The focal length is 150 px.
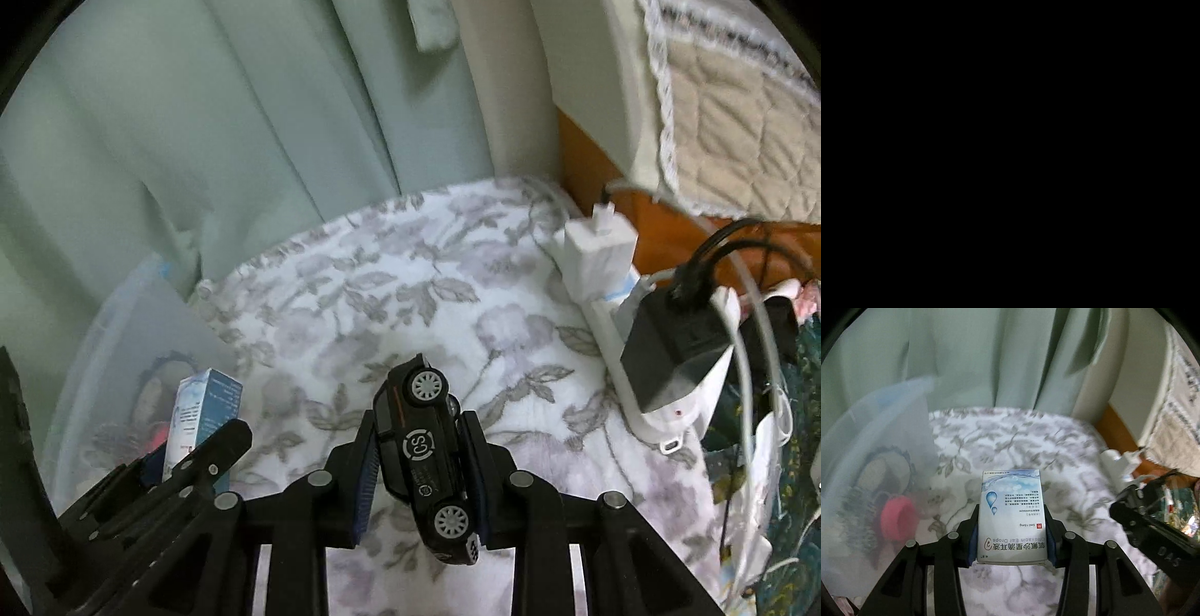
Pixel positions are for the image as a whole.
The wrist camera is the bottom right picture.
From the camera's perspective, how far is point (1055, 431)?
1.180ft

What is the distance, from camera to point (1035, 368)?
0.281 m

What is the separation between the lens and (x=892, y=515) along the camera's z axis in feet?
0.404

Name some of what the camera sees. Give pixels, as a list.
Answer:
- translucent plastic container [880, 441]

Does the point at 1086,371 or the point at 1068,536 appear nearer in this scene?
the point at 1068,536

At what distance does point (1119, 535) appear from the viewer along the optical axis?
0.620 feet

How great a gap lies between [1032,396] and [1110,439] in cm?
25.3

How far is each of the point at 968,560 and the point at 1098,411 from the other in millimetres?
495

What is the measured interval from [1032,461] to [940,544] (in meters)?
0.241

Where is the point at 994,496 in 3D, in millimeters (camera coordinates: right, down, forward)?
(-11, 19, 103)

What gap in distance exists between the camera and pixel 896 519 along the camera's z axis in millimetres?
131

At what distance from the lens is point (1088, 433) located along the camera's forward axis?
1.236 ft

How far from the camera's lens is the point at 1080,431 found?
0.376 metres

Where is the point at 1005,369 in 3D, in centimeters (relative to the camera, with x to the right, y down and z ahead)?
(-1.0, -24.3, 28.8)

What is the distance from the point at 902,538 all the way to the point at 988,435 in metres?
0.273

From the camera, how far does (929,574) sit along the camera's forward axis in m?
0.139

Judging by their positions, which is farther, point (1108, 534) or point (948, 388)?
point (948, 388)

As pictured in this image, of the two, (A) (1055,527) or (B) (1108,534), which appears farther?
(B) (1108,534)
